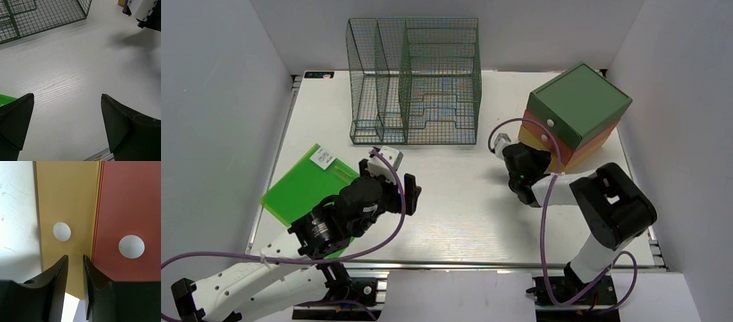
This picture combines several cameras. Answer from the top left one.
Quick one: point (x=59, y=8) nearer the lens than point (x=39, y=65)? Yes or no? no
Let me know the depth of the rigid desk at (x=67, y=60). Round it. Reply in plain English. Its depth is about 38 centimeters.
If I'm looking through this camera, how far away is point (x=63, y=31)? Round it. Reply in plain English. Roughly 41 centimeters.
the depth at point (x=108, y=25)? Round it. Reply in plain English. Its depth is about 44 centimeters.
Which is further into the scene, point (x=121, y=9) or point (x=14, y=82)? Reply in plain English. It would be point (x=121, y=9).
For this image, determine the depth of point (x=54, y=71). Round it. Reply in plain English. Point (x=54, y=71) sits about 36 centimeters away.
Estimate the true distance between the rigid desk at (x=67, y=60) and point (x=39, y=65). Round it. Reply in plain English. Somewhere around 8 centimeters.
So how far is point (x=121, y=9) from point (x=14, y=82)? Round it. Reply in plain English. Approximately 43 centimeters.
